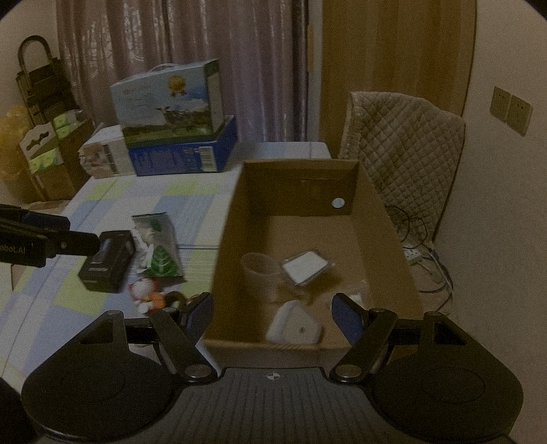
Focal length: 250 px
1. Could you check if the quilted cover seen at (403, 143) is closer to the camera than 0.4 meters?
nope
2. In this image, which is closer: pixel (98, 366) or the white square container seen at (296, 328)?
pixel (98, 366)
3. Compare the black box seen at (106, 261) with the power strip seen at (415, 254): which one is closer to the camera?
the black box
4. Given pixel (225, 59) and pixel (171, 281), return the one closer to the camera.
pixel (171, 281)
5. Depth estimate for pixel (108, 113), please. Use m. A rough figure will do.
1.48 meters
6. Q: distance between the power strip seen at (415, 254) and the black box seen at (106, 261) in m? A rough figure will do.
0.91 meters
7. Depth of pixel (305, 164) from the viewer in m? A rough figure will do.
0.44 meters
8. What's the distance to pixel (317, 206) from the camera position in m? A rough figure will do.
0.50 meters
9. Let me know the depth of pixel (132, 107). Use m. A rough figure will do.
0.53 meters
